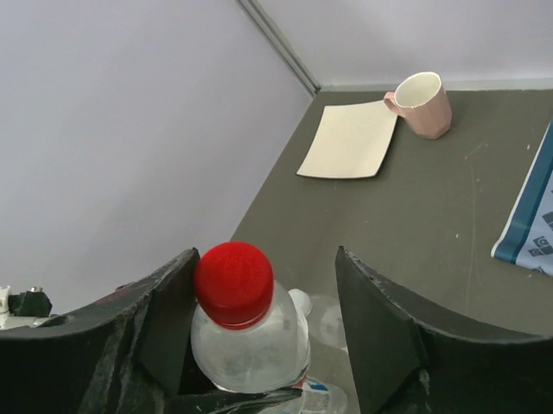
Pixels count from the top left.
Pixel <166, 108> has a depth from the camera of 0.763 m.
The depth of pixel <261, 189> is 0.923 m.
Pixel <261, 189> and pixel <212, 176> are 0.135 m apart.
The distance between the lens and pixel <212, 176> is 0.878 m.
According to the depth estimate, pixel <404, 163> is 0.680 m from the camera.
